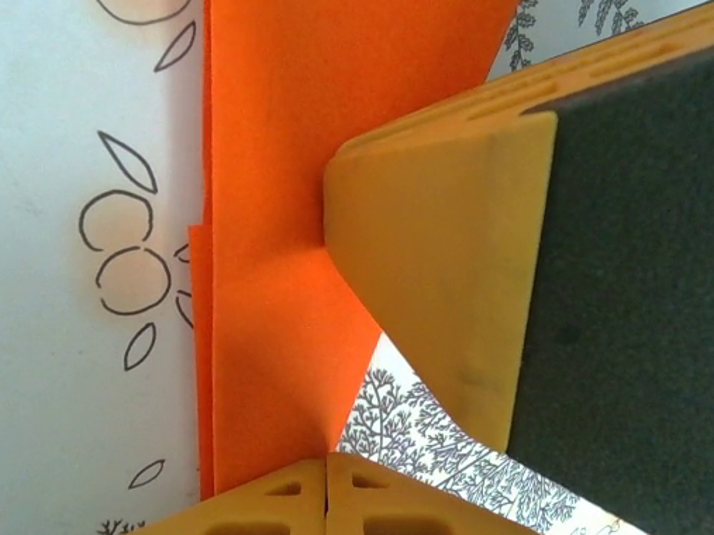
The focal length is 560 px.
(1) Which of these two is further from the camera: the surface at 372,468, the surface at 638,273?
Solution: the surface at 372,468
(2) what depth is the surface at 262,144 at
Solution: about 0.074 metres
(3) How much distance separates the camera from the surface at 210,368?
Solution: about 0.077 metres
